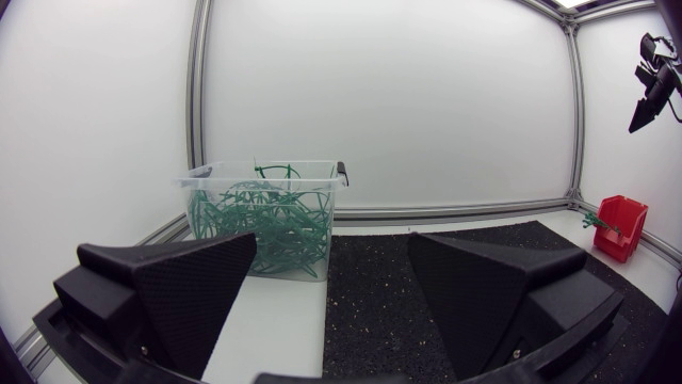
Camera distance of the surface at (514, 79)? A rough figure will do. Use a full sentence.
The distance from the camera to the surface at (514, 79) is 56 cm.

If I'm looking through this camera, how far away is the surface at (242, 353)? A rough figure will do. Use a full sentence.
Relative to the camera, the surface at (242, 353) sits at a depth of 21 cm.

The surface at (291, 189) closer than the surface at (384, 207)? (yes/no)
Yes.

What depth does the camera see the surface at (412, 187) at? A rough figure will do. Use a full sentence.
The distance from the camera to the surface at (412, 187) is 63 cm.

